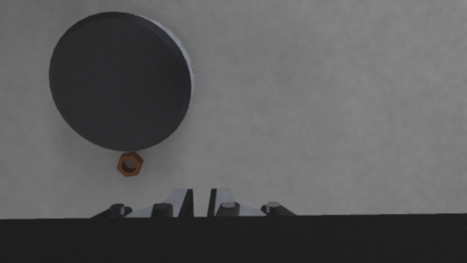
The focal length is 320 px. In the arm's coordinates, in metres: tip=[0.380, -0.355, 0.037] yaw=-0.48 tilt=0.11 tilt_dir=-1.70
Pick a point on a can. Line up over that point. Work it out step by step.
Can: pixel (121, 80)
Where the gripper would land: (209, 127)
Error right in the image ≈ -0.050 m
Error up in the image ≈ 0.040 m
Image right, in the arm's axes = (cos(yaw), sin(yaw)) = (cos(-0.48), sin(-0.48)) = (0.887, -0.462)
Image up, in the arm's axes = (-sin(yaw), cos(yaw)) = (0.462, 0.887)
Move = error right × image right + error up × image up = -0.050 × (0.887, -0.462) + 0.040 × (0.462, 0.887) = (-0.026, 0.059) m
Target = tip + move = (0.380, -0.355) + (-0.026, 0.059) = (0.354, -0.296) m
Length of the move = √((-0.026)² + 0.059²) = 0.064 m
Lined up to begin with (within 0.02 m)? 0.064 ≥ 0.02, so no
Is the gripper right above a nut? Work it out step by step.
Nut: pixel (127, 169)
Where the gripper would land: (209, 127)
Error right in the image ≈ -0.062 m
Error up in the image ≈ -0.030 m
Image right, in the arm's axes = (cos(yaw), sin(yaw)) = (cos(-0.48), sin(-0.48)) = (0.887, -0.462)
Image up, in the arm's axes = (-sin(yaw), cos(yaw)) = (0.462, 0.887)
Move = error right × image right + error up × image up = -0.062 × (0.887, -0.462) + (-0.030) × (0.462, 0.887) = (-0.069, 0.002) m
Target = tip + move = (0.380, -0.355) + (-0.069, 0.002) = (0.311, -0.353) m
Length of the move = √((-0.069)² + 0.002²) = 0.069 m
Lined up (within 0.02 m)? 0.069 ≥ 0.02, so no
